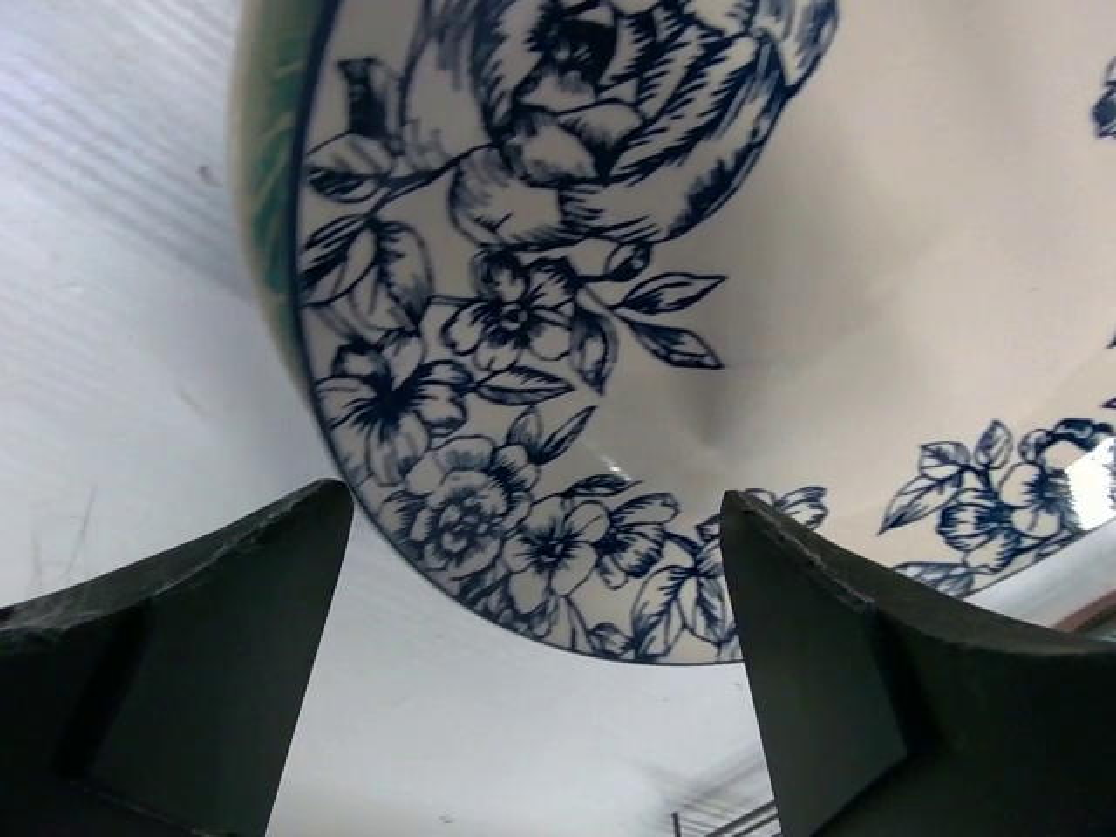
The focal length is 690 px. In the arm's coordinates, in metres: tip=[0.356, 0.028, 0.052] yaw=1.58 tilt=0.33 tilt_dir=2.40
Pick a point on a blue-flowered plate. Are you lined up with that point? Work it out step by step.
Blue-flowered plate: pixel (633, 260)
Spot straight below the gripper: (528, 496)
Error right in the image ≈ 0.020 m
Error up in the image ≈ 0.053 m
Image right, in the arm's axes = (cos(yaw), sin(yaw)) = (cos(1.58), sin(1.58)) = (-0.009, 1.000)
Image up, in the arm's axes = (-sin(yaw), cos(yaw)) = (-1.000, -0.009)
Move = error right · image right + error up · image up = 0.020 · (-0.009, 1.000) + 0.053 · (-1.000, -0.009) = (-0.053, 0.020) m
Goal = tip + move = (0.356, 0.028) + (-0.053, 0.020) = (0.303, 0.048) m
Length of the move = √((-0.053)² + 0.020²) = 0.057 m
Lined up (within 0.02 m)? 0.057 ≥ 0.02, so no
